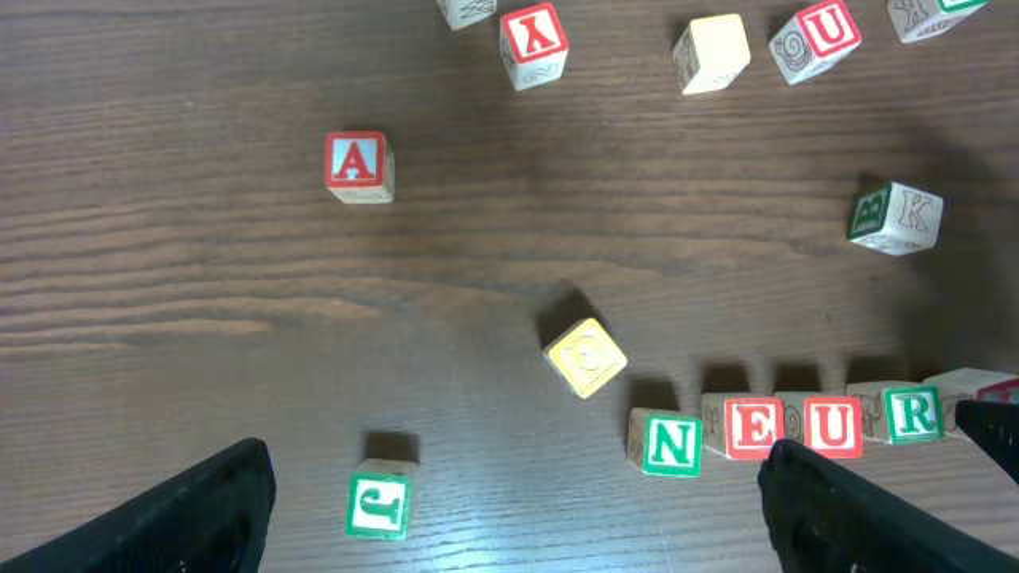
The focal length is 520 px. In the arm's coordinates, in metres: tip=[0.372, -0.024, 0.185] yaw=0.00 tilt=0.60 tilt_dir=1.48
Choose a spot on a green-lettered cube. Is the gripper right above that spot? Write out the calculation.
Green-lettered cube: pixel (663, 438)
Spot straight below the gripper: (489, 398)
Gap right in the image ≈ 0.086 m
Gap up in the image ≈ -0.017 m
Image right, in the arm's axes = (cos(yaw), sin(yaw)) = (cos(0.00), sin(0.00)) = (1.000, 0.000)
Image up, in the arm's axes = (-sin(yaw), cos(yaw)) = (0.000, 1.000)
Move = gap right × image right + gap up × image up = 0.086 × (1.000, 0.000) + (-0.017) × (0.000, 1.000) = (0.086, -0.017) m
Target = tip + move = (0.372, -0.024) + (0.086, -0.017) = (0.458, -0.041) m
Length of the move = √(0.086² + (-0.017)²) = 0.088 m
Lined up (within 0.02 m)? 0.088 ≥ 0.02, so no
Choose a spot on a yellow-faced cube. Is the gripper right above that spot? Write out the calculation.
Yellow-faced cube: pixel (585, 357)
Spot straight below the gripper: (489, 398)
Gap right in the image ≈ 0.047 m
Gap up in the image ≈ 0.023 m
Image right, in the arm's axes = (cos(yaw), sin(yaw)) = (cos(0.00), sin(0.00)) = (1.000, 0.000)
Image up, in the arm's axes = (-sin(yaw), cos(yaw)) = (0.000, 1.000)
Move = gap right × image right + gap up × image up = 0.047 × (1.000, 0.000) + 0.023 × (0.000, 1.000) = (0.047, 0.023) m
Target = tip + move = (0.372, -0.024) + (0.047, 0.023) = (0.419, -0.001) m
Length of the move = √(0.047² + 0.023²) = 0.052 m
Lined up (within 0.02 m)? 0.052 ≥ 0.02, so no
